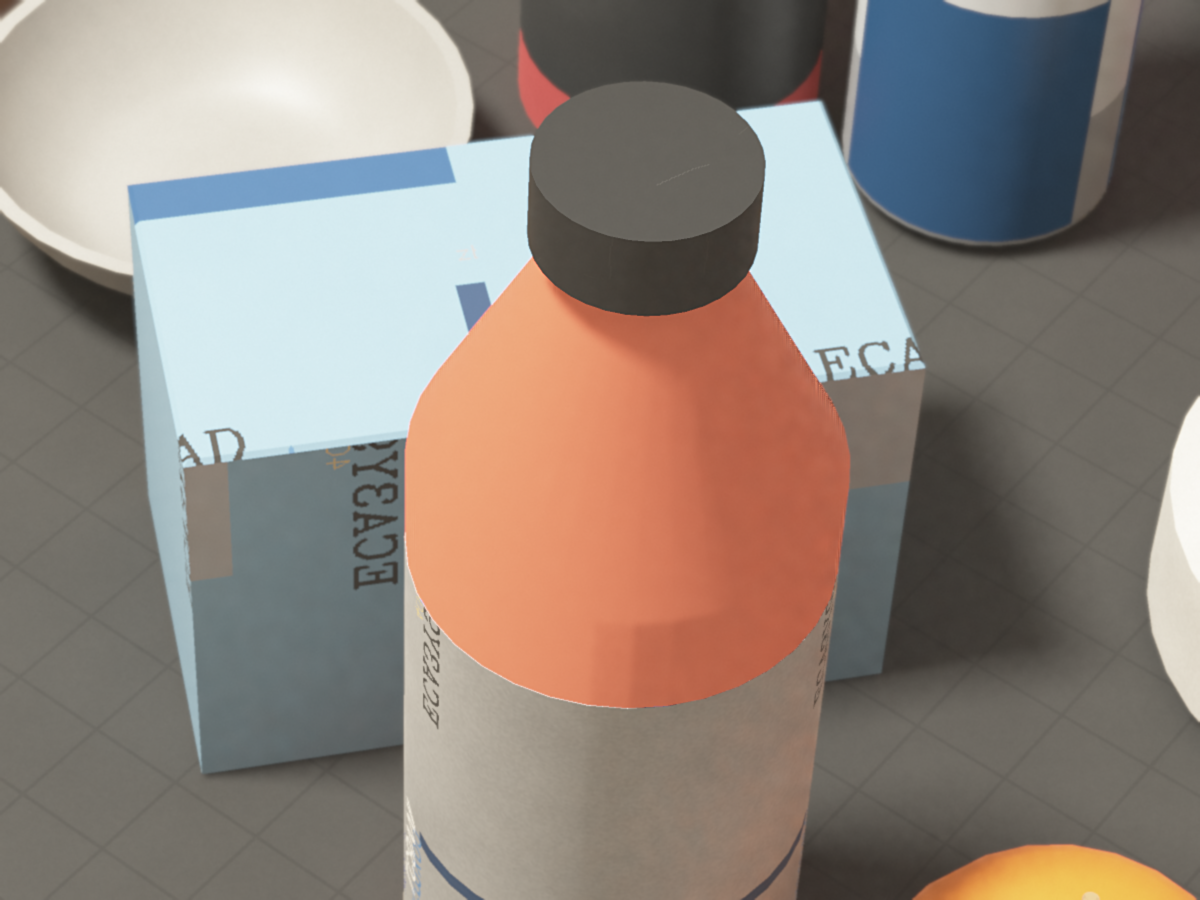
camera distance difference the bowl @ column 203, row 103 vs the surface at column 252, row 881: 12.3cm
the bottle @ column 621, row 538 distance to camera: 48.9cm
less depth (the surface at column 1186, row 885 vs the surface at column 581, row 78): the surface at column 1186, row 885
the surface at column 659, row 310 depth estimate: 47.3cm
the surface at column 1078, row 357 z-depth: 70.6cm
